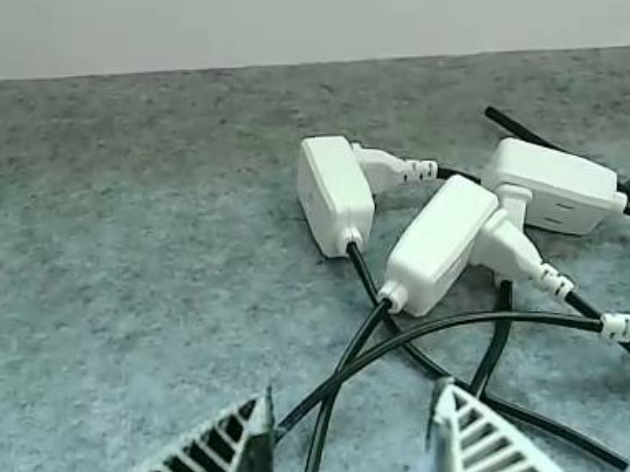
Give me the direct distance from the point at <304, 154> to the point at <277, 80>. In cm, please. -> 15.1 cm.
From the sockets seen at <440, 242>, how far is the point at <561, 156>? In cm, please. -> 8.6 cm.
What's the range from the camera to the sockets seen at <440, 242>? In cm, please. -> 28.2 cm.
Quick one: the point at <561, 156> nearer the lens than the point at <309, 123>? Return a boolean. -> True
